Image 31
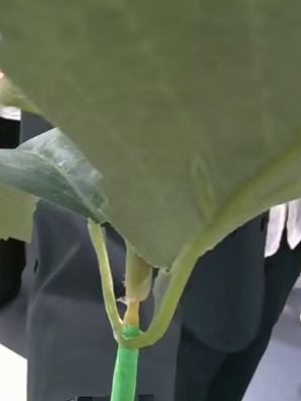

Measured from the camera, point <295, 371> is 1.6 m away.
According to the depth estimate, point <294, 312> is 1.9 m from the camera.
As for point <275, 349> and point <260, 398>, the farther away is point <275, 349>.
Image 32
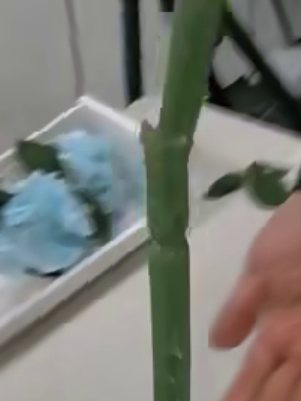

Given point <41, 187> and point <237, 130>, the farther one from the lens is point <237, 130>.
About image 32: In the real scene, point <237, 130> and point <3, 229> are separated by 0.4 m, point to point.
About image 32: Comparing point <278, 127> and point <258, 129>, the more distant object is point <278, 127>.
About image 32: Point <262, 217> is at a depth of 0.7 m.
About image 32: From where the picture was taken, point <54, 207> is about 0.7 m away.
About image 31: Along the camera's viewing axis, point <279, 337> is 1.7 m out.
